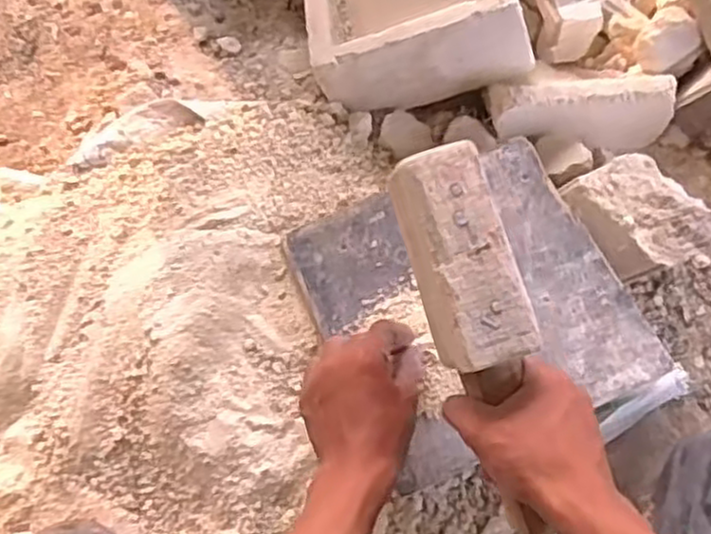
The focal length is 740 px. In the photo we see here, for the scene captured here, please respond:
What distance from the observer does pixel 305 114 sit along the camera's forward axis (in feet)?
2.389

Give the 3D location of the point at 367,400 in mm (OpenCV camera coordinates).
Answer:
(8, 91, 512)

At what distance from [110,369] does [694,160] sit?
0.597 m

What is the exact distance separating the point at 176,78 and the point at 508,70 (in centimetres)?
33.2

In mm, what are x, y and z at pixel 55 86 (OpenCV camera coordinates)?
(-313, -188, 771)

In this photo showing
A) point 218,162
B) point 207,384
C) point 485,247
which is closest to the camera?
point 485,247

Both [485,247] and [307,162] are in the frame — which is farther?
[307,162]

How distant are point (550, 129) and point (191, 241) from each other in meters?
0.351

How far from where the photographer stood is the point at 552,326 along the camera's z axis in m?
0.616

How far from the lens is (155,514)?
1.913 feet

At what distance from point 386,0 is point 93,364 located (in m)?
0.430

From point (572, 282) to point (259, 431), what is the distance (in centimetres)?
28.8

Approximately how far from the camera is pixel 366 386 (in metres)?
0.517

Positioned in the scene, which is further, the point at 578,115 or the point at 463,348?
the point at 578,115

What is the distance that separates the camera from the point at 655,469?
2.106 ft

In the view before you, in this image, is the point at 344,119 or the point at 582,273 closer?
the point at 582,273

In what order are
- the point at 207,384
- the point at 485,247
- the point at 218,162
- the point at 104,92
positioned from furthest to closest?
the point at 104,92 > the point at 218,162 > the point at 207,384 > the point at 485,247

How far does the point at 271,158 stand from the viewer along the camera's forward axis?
2.271 feet

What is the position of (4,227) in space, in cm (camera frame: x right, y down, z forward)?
(-32.3, -3.7, 68.5)

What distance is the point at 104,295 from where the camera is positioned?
24.57 inches

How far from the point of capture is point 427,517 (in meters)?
0.601

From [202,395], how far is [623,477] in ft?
1.196

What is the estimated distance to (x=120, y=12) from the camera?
2.621 feet
